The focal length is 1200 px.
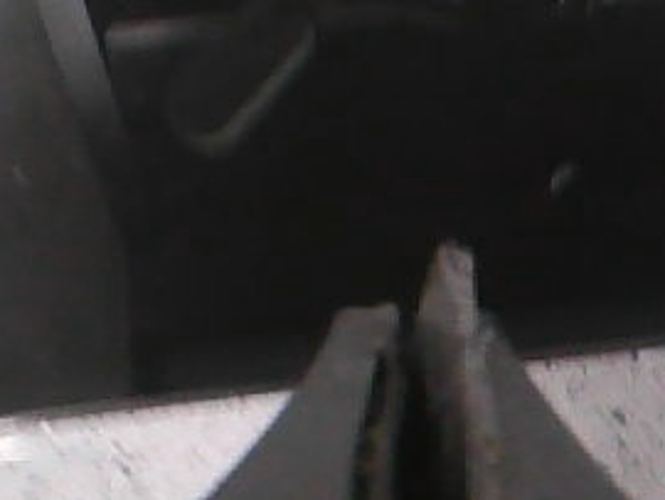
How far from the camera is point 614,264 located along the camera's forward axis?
29.2 centimetres

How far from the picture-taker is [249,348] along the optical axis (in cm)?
28.7

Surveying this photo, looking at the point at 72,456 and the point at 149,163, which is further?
the point at 149,163

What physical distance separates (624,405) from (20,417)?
0.446 feet

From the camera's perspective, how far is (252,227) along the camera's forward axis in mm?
301

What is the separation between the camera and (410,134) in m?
0.31

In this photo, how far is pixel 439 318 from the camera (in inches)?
4.78

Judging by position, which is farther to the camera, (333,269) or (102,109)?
(102,109)

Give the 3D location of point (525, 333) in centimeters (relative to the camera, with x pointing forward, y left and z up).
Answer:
(28.5, -4.6, -2.0)

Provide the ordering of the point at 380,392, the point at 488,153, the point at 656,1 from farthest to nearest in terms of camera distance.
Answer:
the point at 656,1, the point at 488,153, the point at 380,392

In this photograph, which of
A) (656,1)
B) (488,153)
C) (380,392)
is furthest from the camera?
(656,1)

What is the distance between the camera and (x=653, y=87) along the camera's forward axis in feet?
1.03

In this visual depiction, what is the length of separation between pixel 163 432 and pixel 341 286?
52mm

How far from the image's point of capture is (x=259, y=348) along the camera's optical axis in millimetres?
287

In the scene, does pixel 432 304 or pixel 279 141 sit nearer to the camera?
pixel 432 304

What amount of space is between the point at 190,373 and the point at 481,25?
4.84 inches

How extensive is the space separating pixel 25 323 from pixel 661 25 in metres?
0.18

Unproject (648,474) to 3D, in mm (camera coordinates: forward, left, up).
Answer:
(271, -70, -50)

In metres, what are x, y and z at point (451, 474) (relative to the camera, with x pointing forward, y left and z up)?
(0.098, -0.010, -0.018)

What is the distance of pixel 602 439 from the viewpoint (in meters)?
0.27

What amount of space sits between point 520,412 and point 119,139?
231 millimetres

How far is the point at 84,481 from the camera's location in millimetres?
277

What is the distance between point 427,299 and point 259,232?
6.70 inches
